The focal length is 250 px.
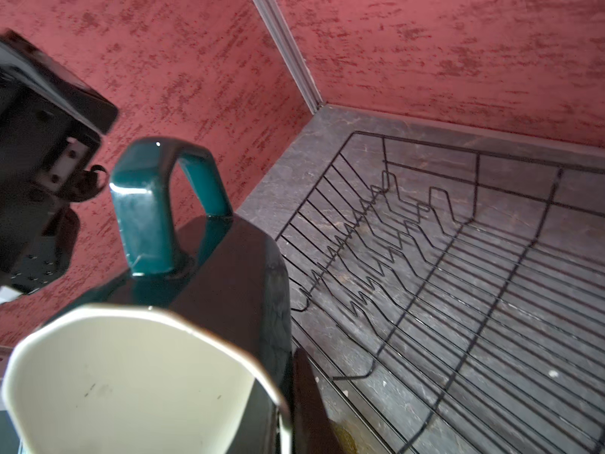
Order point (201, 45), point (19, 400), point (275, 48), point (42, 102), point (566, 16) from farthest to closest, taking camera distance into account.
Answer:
point (275, 48) > point (201, 45) > point (566, 16) > point (42, 102) > point (19, 400)

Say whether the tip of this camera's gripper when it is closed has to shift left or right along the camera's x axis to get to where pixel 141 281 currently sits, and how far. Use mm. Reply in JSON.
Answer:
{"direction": "left", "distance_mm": 36}

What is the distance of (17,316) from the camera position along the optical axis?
54.8 cm

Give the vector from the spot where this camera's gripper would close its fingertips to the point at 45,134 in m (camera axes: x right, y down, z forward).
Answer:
(-0.166, -0.107, 0.059)

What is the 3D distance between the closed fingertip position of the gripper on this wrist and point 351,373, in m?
0.352

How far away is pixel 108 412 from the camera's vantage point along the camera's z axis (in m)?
0.088

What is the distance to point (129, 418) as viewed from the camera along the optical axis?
0.303 feet

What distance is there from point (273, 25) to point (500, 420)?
0.813m

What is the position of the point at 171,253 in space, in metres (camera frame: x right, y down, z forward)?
(-0.038, 0.007, 0.070)

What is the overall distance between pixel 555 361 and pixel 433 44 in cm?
45.0

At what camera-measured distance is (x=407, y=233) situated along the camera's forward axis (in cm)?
46.4

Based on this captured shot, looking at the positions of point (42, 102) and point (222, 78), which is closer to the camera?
point (42, 102)

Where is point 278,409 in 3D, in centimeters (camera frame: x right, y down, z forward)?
(-0.6, 4.4, 6.7)

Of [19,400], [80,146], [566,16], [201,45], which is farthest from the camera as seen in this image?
[201,45]

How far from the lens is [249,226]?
0.126m

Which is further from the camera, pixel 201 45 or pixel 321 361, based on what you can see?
pixel 201 45

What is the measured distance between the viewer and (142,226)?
0.212ft

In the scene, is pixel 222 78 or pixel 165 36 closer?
pixel 165 36

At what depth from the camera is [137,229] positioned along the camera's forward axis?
0.065m

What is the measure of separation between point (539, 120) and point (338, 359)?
47.6 centimetres

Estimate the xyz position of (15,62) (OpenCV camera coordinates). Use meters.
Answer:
(-0.142, -0.076, 0.111)

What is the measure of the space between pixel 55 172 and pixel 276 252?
0.573 ft

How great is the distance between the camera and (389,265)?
1.481 feet

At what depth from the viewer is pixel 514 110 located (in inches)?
17.66

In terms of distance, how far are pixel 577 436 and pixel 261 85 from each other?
804mm

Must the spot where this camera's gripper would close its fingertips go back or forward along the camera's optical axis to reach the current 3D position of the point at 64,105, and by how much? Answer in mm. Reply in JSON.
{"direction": "forward", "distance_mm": 41}

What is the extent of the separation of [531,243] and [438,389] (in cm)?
22.2
